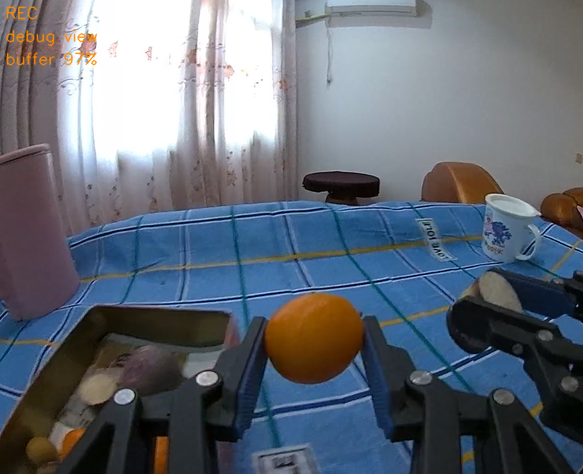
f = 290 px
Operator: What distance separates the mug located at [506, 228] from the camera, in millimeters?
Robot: 355 mm
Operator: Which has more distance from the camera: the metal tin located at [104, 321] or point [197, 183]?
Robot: point [197, 183]
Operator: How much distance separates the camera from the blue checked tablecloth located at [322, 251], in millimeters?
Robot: 406 mm
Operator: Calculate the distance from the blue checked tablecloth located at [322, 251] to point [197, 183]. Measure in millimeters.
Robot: 1140 mm
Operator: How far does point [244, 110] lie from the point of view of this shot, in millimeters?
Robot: 1782 mm
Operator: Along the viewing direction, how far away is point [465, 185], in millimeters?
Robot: 1214 mm
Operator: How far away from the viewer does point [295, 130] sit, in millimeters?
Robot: 2366 mm
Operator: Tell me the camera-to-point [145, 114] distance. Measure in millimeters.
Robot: 1049 mm
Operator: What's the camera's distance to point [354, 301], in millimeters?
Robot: 300 mm
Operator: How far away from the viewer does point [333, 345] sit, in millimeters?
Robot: 95 mm
